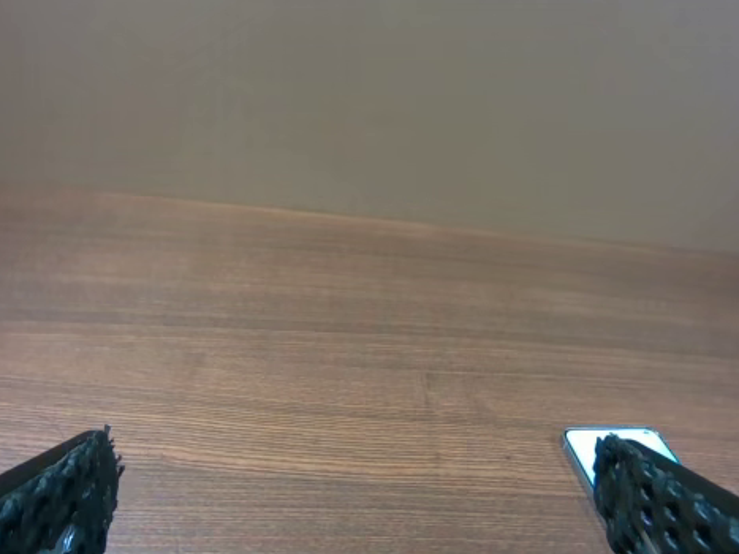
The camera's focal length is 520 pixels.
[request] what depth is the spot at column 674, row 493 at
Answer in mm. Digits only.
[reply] 76
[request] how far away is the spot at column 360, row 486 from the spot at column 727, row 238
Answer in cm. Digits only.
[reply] 62.9
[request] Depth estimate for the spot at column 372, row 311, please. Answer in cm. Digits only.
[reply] 45.7
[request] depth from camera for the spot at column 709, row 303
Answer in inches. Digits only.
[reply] 21.5
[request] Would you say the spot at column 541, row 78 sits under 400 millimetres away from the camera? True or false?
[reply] False.
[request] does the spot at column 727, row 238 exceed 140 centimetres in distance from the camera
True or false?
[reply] False.
